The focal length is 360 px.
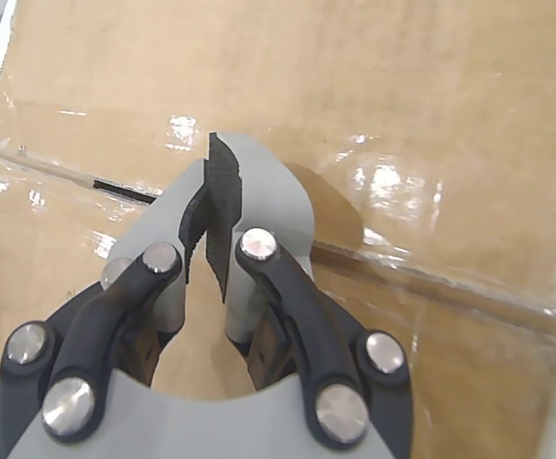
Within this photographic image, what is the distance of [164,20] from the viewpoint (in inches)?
5.98

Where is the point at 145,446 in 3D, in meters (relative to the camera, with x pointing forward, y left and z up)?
(0.057, 0.020, -0.033)

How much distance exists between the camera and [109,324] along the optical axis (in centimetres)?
7.0

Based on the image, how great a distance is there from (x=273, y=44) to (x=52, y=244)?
15.2 centimetres

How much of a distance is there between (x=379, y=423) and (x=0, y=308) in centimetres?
22.2

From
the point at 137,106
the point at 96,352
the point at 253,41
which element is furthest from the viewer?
the point at 137,106

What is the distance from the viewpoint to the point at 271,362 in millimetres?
85

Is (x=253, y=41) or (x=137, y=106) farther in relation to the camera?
(x=137, y=106)

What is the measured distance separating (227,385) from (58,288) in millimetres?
103

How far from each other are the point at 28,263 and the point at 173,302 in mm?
154

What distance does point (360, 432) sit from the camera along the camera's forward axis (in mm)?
63

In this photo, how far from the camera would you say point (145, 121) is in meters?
0.156

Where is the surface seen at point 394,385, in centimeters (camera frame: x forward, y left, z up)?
(7.4, -2.0, -2.8)

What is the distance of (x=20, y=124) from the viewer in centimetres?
19.4

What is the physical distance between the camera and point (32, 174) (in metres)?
0.189

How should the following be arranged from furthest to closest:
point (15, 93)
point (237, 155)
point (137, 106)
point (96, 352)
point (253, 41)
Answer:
point (15, 93) → point (137, 106) → point (253, 41) → point (237, 155) → point (96, 352)

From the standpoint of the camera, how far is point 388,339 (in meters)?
0.079

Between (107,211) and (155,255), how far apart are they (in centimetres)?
9.6

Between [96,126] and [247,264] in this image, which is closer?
[247,264]

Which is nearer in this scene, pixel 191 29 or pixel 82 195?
pixel 191 29

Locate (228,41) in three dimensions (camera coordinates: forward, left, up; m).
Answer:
(0.139, 0.020, 0.078)

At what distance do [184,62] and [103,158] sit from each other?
6.3 centimetres

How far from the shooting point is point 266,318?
0.086 meters
